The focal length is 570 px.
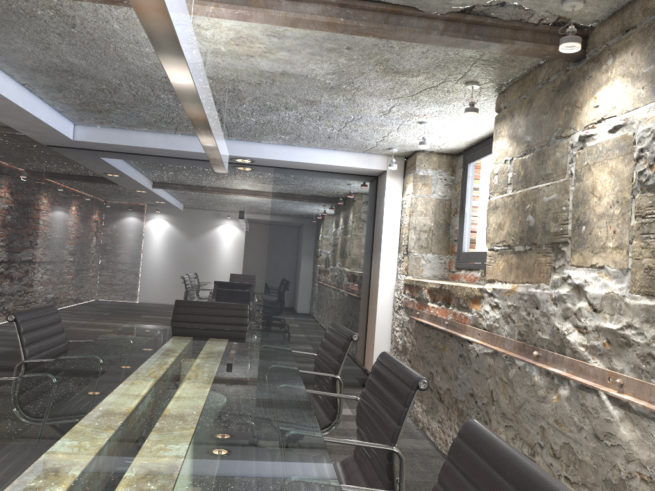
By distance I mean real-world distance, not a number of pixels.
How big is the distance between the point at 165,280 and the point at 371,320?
1.93 m

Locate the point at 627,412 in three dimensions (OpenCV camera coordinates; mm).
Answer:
(992, 552, 1878)

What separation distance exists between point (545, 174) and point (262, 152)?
2.91m

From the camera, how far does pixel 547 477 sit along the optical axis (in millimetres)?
864

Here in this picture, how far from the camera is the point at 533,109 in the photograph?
8.83ft

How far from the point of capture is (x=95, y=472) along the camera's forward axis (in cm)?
107

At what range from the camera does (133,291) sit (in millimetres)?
5177

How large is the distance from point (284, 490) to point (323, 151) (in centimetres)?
415

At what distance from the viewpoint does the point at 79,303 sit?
512 cm

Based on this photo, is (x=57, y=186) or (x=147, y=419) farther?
(x=57, y=186)

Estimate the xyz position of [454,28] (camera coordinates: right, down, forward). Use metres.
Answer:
(0.51, -0.87, 2.27)

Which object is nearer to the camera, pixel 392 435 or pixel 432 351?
pixel 392 435

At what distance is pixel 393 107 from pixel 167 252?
2.67m

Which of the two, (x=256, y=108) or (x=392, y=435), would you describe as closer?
(x=392, y=435)

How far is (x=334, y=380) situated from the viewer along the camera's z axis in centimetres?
251

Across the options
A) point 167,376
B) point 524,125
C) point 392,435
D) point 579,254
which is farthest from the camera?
point 524,125

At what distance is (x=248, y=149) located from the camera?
4.93 metres

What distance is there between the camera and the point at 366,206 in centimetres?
543

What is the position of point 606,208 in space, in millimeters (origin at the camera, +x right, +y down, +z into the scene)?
(1011, -135, 2054)

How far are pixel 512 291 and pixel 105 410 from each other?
1.95 m

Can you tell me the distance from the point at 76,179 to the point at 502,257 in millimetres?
3933

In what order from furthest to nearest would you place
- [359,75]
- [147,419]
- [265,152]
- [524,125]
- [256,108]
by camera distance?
[265,152]
[256,108]
[359,75]
[524,125]
[147,419]

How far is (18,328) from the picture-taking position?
2.34m
